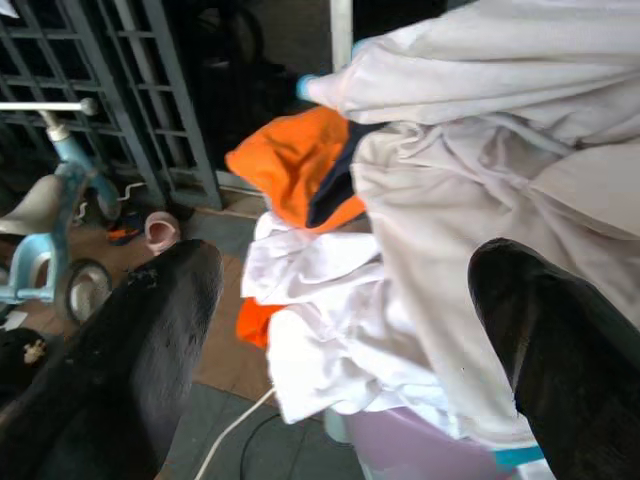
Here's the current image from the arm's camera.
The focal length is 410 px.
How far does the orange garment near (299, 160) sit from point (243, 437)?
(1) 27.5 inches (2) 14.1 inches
1
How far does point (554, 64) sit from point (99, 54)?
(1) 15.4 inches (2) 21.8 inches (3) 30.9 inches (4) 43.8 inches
4
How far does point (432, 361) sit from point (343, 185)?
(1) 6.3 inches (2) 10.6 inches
1
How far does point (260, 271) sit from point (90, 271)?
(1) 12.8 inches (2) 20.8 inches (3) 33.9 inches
3
